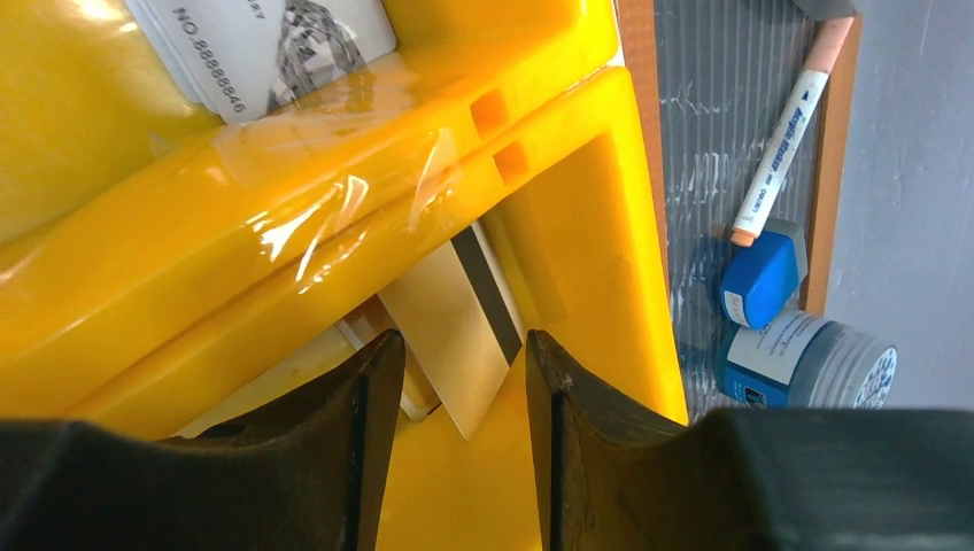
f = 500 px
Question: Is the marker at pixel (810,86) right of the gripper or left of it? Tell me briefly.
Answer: The marker at pixel (810,86)? right.

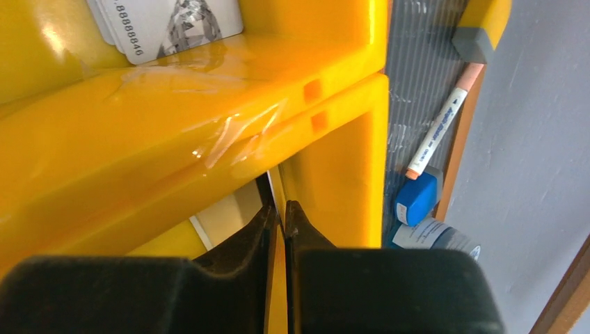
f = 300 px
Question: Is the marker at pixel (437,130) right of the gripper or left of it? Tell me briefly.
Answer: The marker at pixel (437,130)? right.

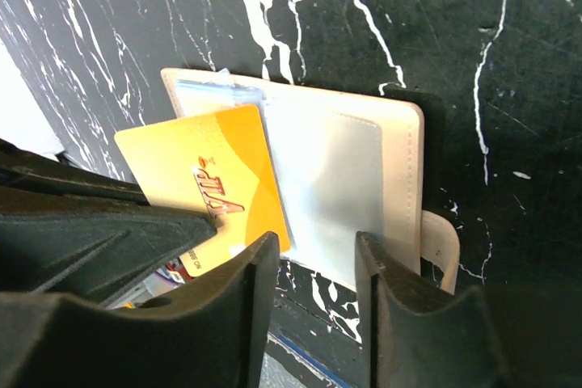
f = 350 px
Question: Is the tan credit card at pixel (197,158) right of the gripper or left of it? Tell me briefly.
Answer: The tan credit card at pixel (197,158)? left.

